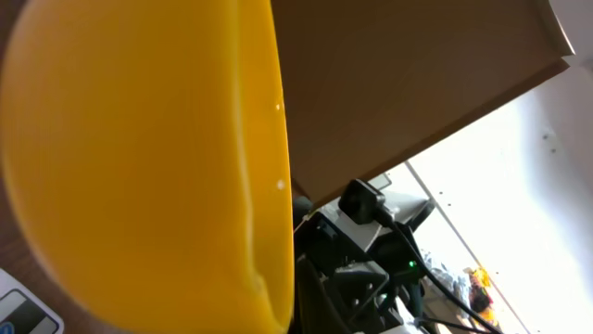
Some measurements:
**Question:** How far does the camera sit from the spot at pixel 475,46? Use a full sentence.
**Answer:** Seen from the camera, the spot at pixel 475,46 lies at a depth of 2.4ft.

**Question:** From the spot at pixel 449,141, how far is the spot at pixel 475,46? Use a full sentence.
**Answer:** The spot at pixel 475,46 lies at a distance from the spot at pixel 449,141 of about 5.6ft.

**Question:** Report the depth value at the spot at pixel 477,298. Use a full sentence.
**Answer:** Seen from the camera, the spot at pixel 477,298 lies at a depth of 8.7ft.

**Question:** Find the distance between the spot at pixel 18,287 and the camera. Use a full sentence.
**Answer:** The scene depth at the spot at pixel 18,287 is 0.9ft.

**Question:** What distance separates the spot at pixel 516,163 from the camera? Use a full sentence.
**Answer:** The distance between the lens and the spot at pixel 516,163 is 7.4ft.

